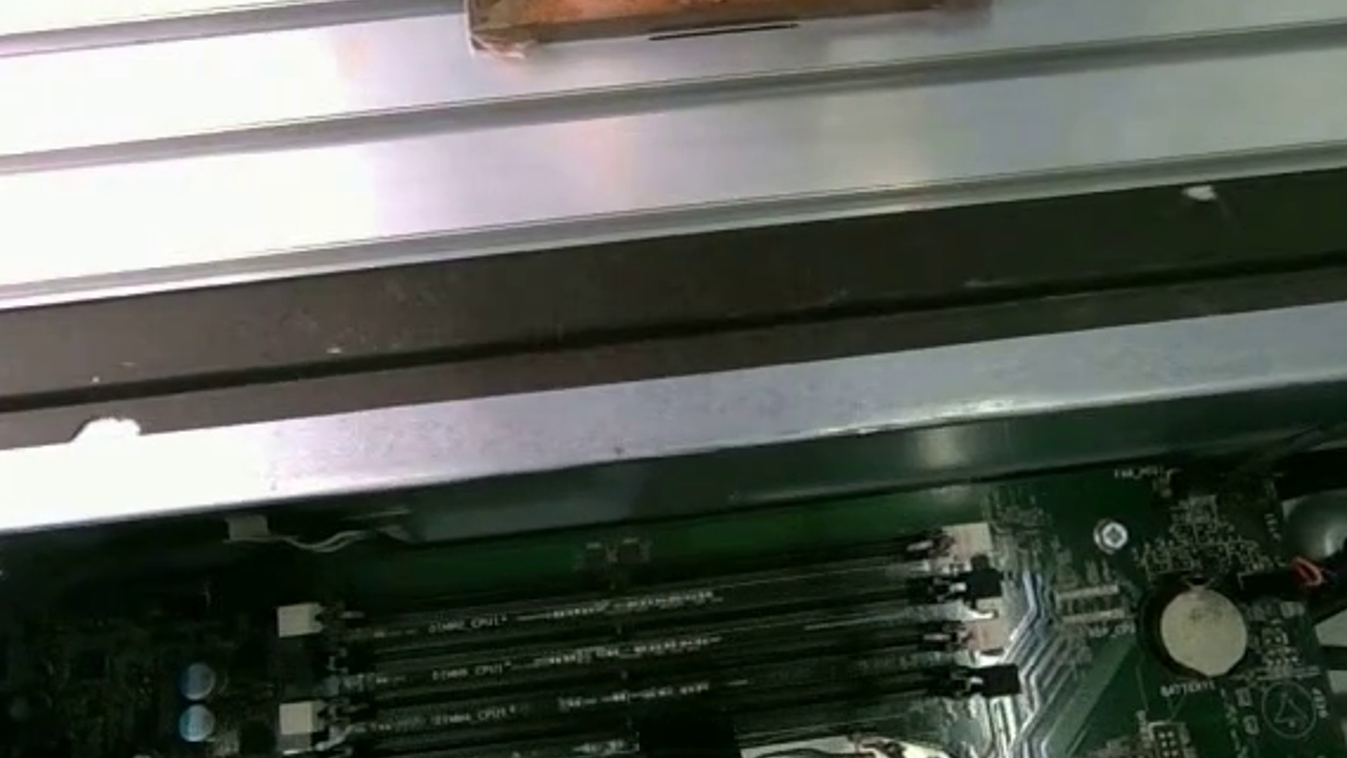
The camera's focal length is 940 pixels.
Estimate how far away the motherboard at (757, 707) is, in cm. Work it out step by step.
Physical size: about 29.9 cm
Opposite edges: (14, 710), (1328, 705)
Size in pixels = sqrt((1328 - 14)^2 + (710 - 705)^2) = 1314 px
Distance from the camera = focal length * physical size / size in pixels = 940 * 29.9 / 1314 = 21.4 cm
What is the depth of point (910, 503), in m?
0.222
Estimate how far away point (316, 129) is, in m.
0.271
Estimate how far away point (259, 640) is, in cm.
21.6
